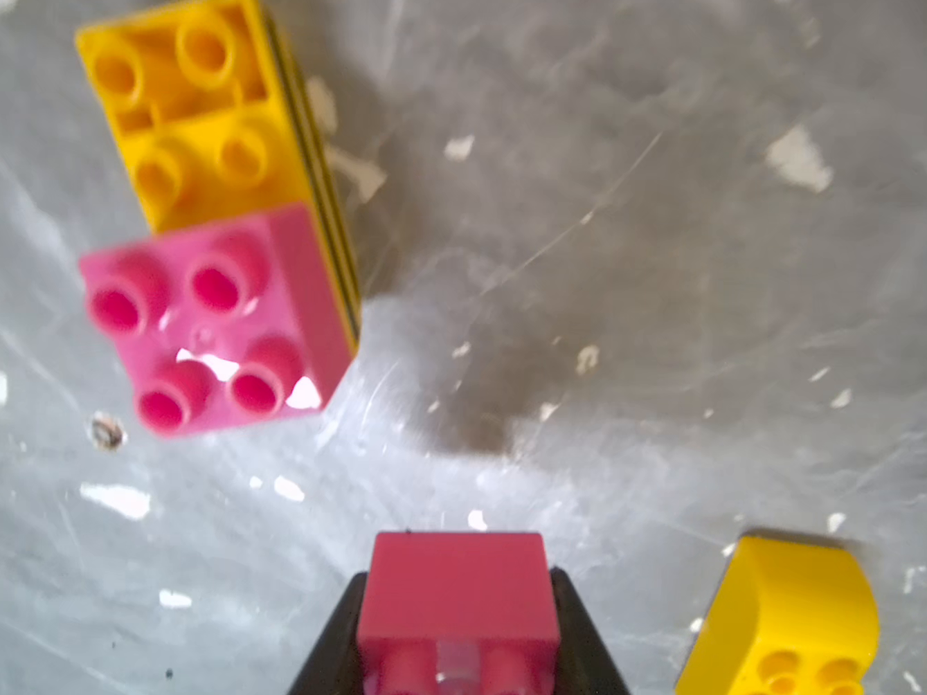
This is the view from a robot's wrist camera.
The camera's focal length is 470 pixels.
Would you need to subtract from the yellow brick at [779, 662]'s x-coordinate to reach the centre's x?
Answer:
Yes.
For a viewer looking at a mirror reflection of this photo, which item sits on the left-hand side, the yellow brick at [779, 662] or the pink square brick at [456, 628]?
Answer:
The yellow brick.
